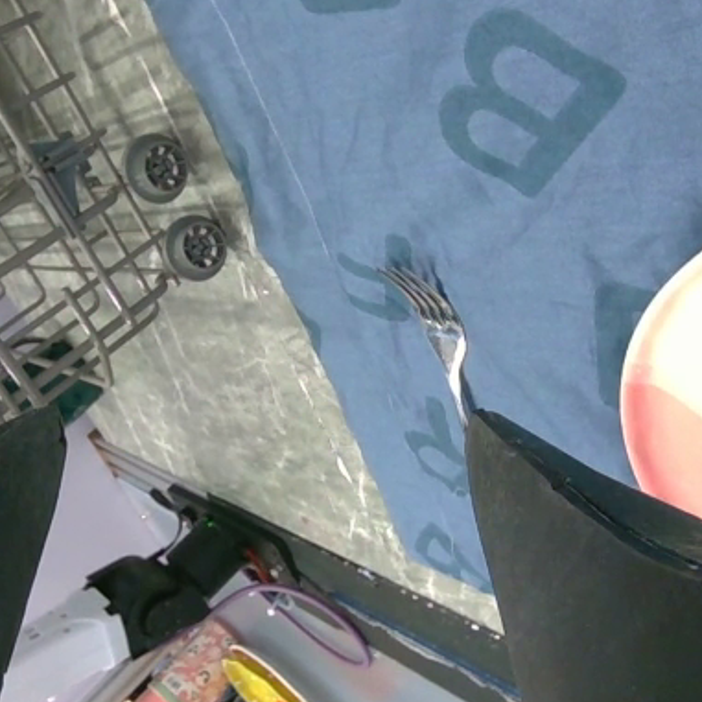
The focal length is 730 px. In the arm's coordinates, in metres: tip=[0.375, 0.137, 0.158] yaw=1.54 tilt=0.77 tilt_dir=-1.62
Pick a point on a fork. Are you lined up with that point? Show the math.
Fork: at (430, 304)
Where the gripper would land if it went straight down: (595, 147)
Gap right in the image ≈ -0.044 m
Gap up in the image ≈ -0.099 m
Image right, in the arm's axes = (cos(yaw), sin(yaw)) = (cos(1.54), sin(1.54)) = (0.031, 1.000)
Image up, in the arm's axes = (-sin(yaw), cos(yaw)) = (-1.000, 0.031)
Move = gap right × image right + gap up × image up = -0.044 × (0.031, 1.000) + (-0.099) × (-1.000, 0.031) = (0.098, -0.047) m
Target = tip + move = (0.375, 0.137) + (0.098, -0.047) = (0.473, 0.090) m
Length of the move = √(0.098² + (-0.047)²) = 0.109 m
Lined up (within 0.02 m)? 0.109 ≥ 0.02, so no
